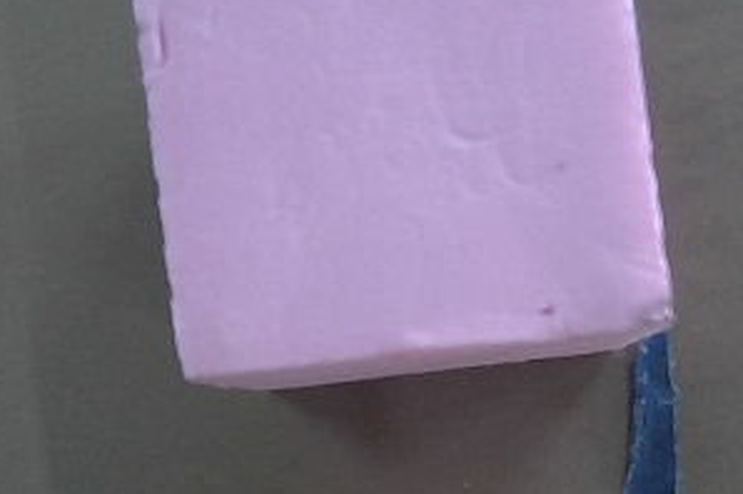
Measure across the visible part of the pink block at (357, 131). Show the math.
Actual size: about 6.1 cm
Edge pixels: (155, 158), (642, 94)
Apparent size = sqrt((642 - 155)^2 + (158 - 94)^2) = 491 px
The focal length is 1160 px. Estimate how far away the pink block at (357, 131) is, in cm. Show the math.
Distance from the camera = focal length * actual size / apparent size = 1160 * 6.1 / 491 = 14.4 cm
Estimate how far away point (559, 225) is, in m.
0.144
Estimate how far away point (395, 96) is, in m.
0.144
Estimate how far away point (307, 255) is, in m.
0.144
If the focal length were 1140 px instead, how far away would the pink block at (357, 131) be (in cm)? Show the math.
Distance from the camera = focal length * actual size / apparent size = 1140 * 6.1 / 491 = 14.2 cm
